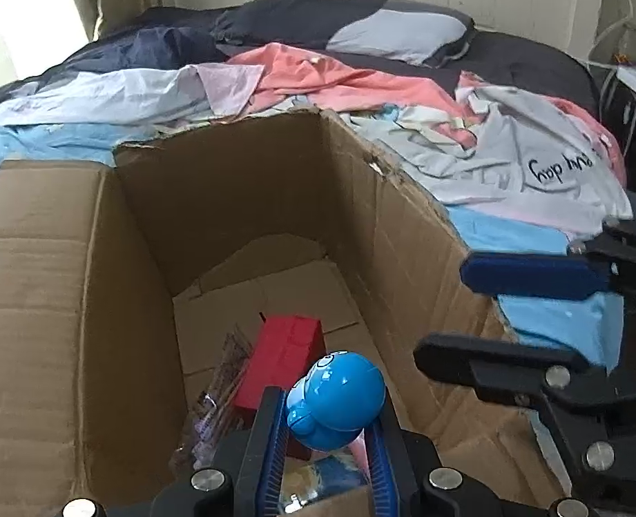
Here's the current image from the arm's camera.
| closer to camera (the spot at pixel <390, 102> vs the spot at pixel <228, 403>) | the spot at pixel <228, 403> |
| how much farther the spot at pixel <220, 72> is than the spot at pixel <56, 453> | 22 inches |
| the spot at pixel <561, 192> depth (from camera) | 18 inches |
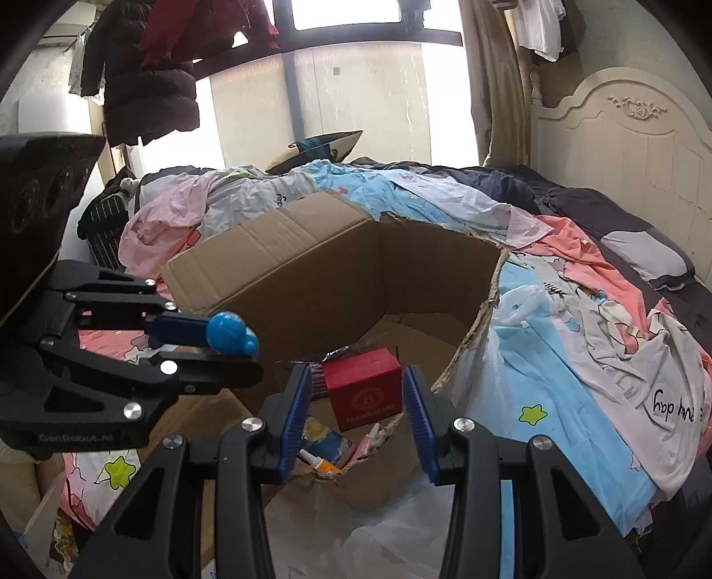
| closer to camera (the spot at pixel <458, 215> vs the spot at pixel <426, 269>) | the spot at pixel <426, 269> |
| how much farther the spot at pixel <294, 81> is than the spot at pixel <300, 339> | 30 inches |
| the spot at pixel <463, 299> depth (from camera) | 12 inches |
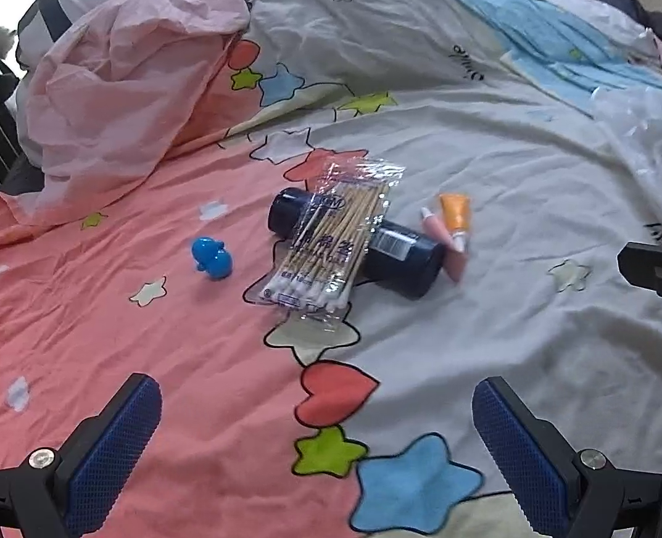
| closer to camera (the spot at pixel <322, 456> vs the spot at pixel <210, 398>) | the spot at pixel <322, 456> |
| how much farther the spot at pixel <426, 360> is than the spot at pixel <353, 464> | 1 inch |
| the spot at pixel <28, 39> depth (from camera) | 14 inches |
